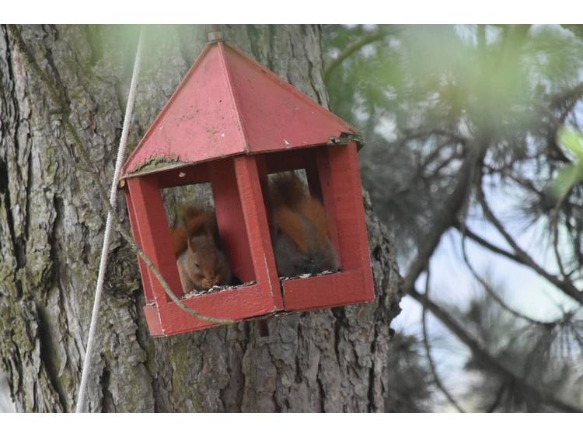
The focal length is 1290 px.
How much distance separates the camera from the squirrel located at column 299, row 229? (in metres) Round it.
1.84 m

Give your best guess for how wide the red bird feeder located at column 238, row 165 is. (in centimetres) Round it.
32 cm

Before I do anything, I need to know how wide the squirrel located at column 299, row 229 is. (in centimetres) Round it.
8 cm

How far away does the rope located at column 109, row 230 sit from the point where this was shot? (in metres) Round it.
1.80 m

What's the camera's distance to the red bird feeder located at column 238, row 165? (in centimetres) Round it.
172 cm

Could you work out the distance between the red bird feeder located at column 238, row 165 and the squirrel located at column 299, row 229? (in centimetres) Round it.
17 cm

